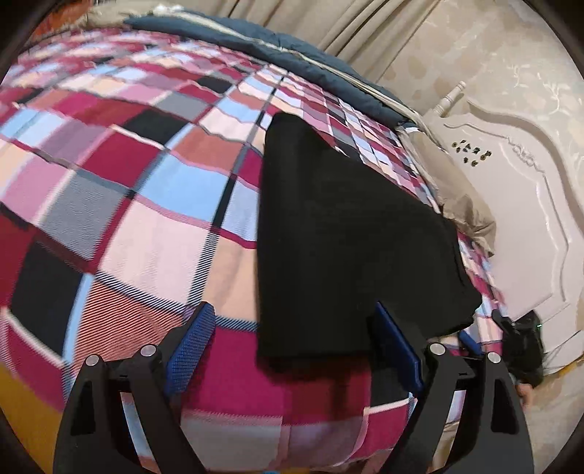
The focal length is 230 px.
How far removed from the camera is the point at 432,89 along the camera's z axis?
1.09 metres

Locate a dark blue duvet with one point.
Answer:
(277, 47)

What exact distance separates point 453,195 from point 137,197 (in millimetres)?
715

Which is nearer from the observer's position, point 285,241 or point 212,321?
point 212,321

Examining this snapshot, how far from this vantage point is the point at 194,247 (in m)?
0.14

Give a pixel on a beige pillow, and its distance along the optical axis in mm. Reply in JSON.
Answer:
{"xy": [460, 197], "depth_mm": 508}

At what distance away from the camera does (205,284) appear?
0.431 feet

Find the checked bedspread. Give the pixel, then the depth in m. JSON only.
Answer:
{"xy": [153, 204], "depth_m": 0.138}

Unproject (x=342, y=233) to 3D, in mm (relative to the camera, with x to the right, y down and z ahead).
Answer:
(36, -7, 160)

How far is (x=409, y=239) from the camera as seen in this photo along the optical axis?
199 mm

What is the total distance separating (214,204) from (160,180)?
1.97 inches

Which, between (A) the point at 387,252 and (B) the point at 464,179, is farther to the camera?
(B) the point at 464,179

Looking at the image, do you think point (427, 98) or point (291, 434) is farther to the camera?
point (427, 98)

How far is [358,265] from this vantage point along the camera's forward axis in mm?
153

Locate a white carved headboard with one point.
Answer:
(511, 204)

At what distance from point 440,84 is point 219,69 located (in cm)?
159.2

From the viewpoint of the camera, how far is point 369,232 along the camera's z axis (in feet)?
0.57

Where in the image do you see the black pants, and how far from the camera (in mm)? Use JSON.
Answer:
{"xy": [343, 233], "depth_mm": 160}

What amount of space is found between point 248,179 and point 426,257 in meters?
0.20

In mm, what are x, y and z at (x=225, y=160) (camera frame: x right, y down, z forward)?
(-66, -81, 201)

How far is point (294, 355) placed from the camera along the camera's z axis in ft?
0.34

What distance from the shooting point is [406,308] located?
0.16 m
